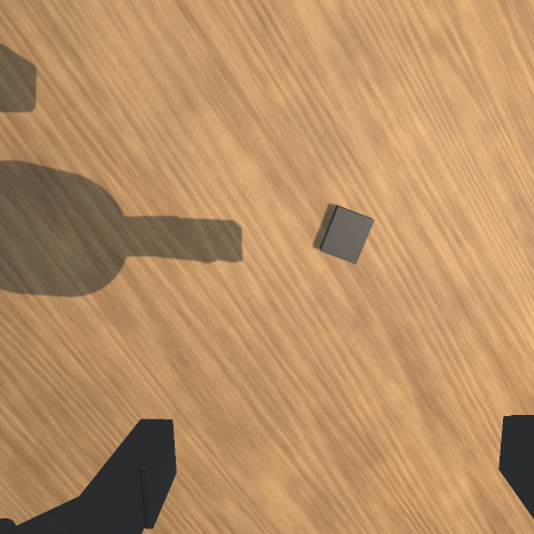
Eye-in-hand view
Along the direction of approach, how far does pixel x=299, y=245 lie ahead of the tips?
0.227 meters
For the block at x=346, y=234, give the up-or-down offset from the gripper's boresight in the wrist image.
up by 0.032 meters
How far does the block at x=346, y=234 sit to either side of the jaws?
right by 0.025 meters
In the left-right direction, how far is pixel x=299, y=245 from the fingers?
left by 0.009 meters
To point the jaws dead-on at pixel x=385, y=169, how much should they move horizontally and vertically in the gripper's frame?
right by 0.055 meters, up by 0.080 meters
